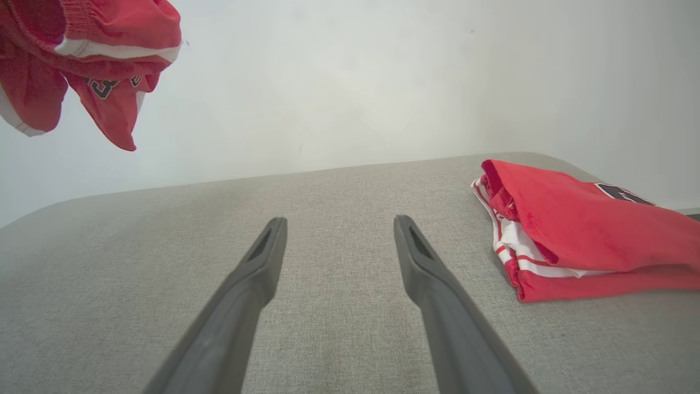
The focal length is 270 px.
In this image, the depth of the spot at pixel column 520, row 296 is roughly 20.5 cm.
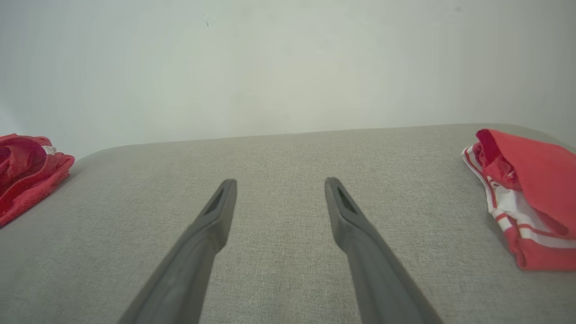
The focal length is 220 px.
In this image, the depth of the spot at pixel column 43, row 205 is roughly 34.6 cm.
